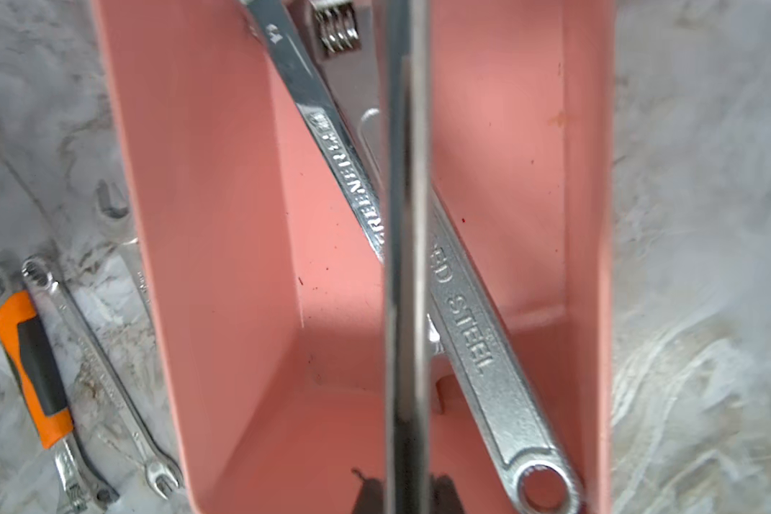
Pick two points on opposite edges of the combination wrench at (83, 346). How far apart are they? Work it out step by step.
Actual size ~ 17.0 cm
Edge pixels: (28, 257), (173, 491)
Size in pixels = sqrt((173 - 28)**2 + (491 - 257)**2) = 275 px
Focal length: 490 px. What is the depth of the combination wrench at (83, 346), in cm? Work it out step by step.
Depth = focal length * actual size / size in pixels = 490 * 17.0 / 275 = 30.3 cm
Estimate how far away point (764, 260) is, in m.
0.192
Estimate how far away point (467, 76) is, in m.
0.204
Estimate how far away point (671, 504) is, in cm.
22.5
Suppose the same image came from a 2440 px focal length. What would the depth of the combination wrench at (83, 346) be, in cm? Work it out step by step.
Depth = focal length * actual size / size in pixels = 2440 * 17.0 / 275 = 150.8 cm
